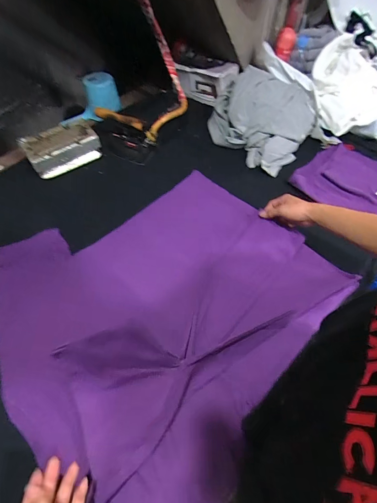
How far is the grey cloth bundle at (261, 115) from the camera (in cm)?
92.7
